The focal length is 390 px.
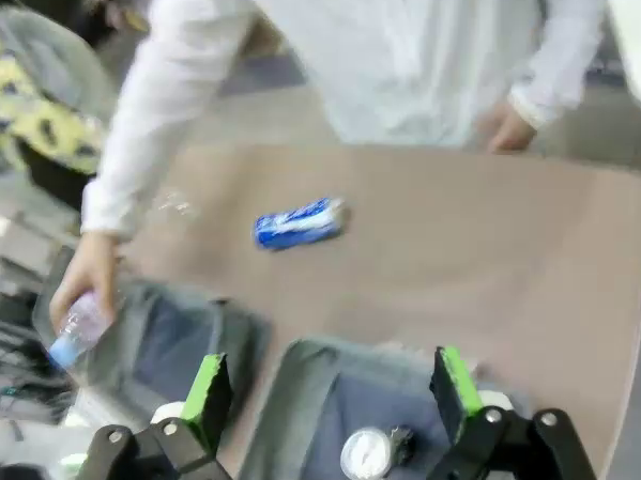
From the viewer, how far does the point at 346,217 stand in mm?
576

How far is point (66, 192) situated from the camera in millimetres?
999

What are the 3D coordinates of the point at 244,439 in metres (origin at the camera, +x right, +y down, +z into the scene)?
(-0.109, 0.284, 0.490)

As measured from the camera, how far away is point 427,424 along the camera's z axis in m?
0.40

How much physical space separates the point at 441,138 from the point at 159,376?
1.989 ft

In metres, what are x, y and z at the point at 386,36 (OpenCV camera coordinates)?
(0.084, -0.259, 0.439)

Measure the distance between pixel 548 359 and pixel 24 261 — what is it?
123.91 inches

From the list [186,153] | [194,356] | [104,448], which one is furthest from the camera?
[186,153]

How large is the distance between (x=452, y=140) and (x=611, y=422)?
45.0cm

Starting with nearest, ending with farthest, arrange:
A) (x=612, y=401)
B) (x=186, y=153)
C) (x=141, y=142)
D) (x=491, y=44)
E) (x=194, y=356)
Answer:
1. (x=612, y=401)
2. (x=491, y=44)
3. (x=141, y=142)
4. (x=194, y=356)
5. (x=186, y=153)

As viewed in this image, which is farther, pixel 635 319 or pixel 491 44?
pixel 491 44

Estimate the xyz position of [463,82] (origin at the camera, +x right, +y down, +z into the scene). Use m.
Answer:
(0.193, -0.214, 0.468)

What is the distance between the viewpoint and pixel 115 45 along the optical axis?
4.60 meters

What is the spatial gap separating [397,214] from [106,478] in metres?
0.51

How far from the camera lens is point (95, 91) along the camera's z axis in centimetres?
87.6

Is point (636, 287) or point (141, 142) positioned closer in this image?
point (636, 287)

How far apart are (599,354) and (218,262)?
0.59 meters

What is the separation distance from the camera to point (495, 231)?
0.46m

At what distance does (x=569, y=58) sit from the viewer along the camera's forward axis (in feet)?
1.29

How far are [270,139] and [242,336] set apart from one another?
1.79m

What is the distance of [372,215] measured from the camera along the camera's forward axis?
21.88 inches

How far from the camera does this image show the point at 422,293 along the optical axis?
1.564 ft

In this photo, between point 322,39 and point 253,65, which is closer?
point 322,39
